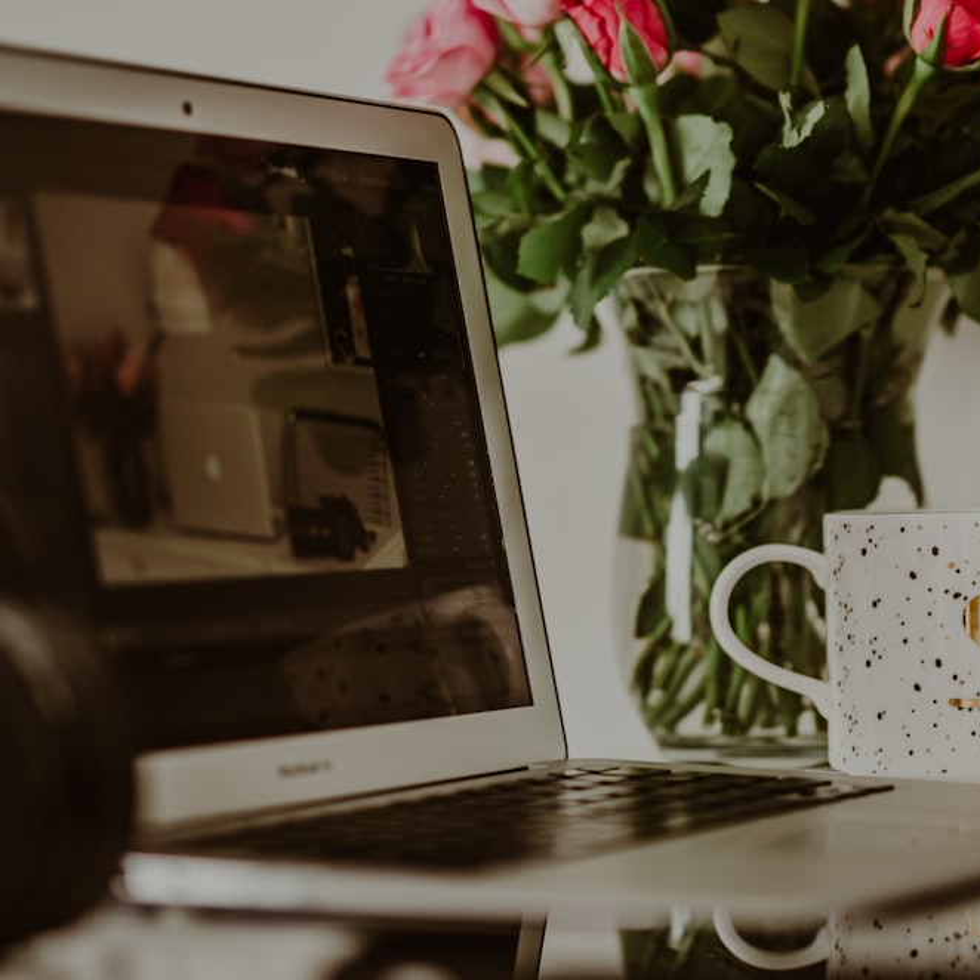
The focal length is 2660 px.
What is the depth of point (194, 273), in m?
0.84
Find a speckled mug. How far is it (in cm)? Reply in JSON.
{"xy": [943, 638], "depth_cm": 90.9}
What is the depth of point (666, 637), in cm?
100.8
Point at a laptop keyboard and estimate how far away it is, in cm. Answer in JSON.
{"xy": [530, 819], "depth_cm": 78.6}
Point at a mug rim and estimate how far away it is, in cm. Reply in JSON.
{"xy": [960, 512], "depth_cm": 91.5}
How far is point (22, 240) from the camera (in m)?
0.79
